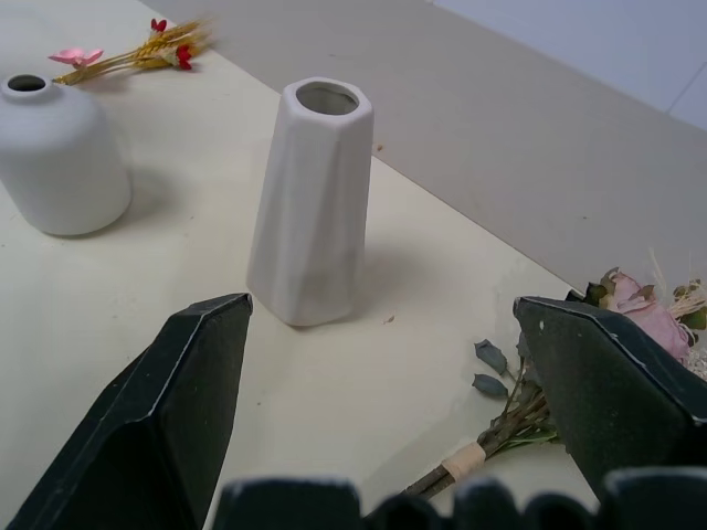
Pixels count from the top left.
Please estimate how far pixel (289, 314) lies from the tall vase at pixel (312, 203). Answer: My estimate is 7.8 centimeters.
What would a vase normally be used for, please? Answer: It is normally used to hold and display flowers.
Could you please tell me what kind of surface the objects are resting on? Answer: A smooth, cream-coloured tabletop
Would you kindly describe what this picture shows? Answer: Two white vases and two small bunches of dried or artificial flowers are on a pale surface, with dark gripper fingers in the foreground.
